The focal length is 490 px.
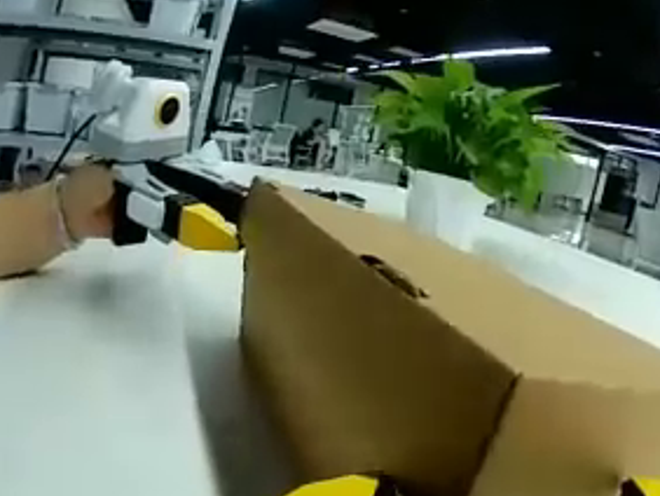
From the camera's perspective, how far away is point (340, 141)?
577.2cm

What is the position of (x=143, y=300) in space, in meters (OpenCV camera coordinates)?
(-0.167, 0.043, 0.412)

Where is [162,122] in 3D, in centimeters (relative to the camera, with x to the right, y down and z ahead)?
(-14.2, -9.8, 37.9)

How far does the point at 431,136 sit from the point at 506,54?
16.236 feet

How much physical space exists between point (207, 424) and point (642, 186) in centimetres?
574.6

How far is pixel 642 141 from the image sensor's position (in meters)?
4.693

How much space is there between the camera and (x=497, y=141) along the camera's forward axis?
0.771m

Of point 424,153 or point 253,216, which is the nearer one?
point 253,216

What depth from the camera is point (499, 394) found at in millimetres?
87

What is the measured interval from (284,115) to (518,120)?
537.0cm

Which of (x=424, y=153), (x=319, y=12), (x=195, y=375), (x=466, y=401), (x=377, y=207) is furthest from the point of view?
(x=319, y=12)

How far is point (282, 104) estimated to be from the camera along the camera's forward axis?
19.228 ft

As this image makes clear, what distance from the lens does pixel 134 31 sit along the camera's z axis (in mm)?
2204

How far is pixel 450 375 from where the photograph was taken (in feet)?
0.337

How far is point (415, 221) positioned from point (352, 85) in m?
5.186

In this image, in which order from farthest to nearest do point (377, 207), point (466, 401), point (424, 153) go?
point (377, 207) > point (424, 153) > point (466, 401)

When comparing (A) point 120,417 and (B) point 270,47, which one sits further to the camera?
(B) point 270,47

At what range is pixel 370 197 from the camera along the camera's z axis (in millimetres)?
1435

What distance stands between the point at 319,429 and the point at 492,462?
3.92 inches

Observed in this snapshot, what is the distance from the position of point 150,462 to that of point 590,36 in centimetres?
496.2

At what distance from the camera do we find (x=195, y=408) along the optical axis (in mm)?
269

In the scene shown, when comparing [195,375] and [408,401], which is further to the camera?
[195,375]

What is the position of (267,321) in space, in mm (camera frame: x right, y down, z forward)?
(-34, 38, 263)
